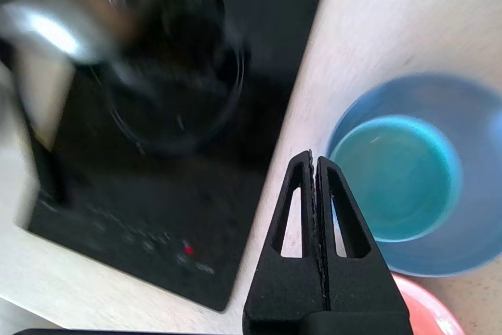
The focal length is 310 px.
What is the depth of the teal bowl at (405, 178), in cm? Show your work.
Actual size ≈ 12.0 cm
Edge pixels: (372, 118), (434, 230)
Size in pixels = √((434 - 372)² + (230 - 118)²) = 128 px
Distance = focal length × actual size / size in pixels = 310 × 12.0 / 128 = 29.1 cm
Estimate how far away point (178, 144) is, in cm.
38.0
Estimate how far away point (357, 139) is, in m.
0.312
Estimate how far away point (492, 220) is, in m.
0.309
